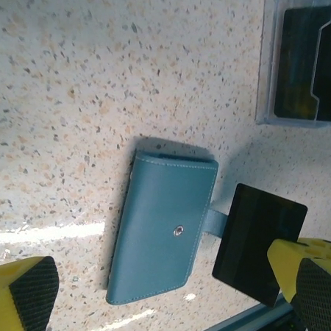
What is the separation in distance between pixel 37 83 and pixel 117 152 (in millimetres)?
60

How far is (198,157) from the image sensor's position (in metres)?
0.223

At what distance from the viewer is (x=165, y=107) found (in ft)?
0.626

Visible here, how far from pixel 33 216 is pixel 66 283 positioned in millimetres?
53

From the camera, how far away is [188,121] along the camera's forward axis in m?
0.207

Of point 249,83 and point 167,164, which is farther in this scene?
point 249,83

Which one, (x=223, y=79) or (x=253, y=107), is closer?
(x=223, y=79)

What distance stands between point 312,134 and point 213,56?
0.625ft

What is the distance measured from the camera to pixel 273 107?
0.845ft

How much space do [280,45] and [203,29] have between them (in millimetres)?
87

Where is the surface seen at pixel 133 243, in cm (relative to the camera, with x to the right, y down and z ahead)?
(-2.1, 5.1, 18.7)

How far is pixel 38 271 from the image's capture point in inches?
3.25

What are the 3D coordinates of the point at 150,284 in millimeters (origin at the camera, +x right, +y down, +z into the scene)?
(-11, 86, 207)

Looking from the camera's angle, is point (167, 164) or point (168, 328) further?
point (168, 328)

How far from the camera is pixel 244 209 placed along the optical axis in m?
0.222

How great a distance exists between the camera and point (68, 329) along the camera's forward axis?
7.56 inches

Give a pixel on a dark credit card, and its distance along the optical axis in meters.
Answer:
(257,241), 0.217 meters

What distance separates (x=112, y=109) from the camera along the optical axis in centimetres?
16.8
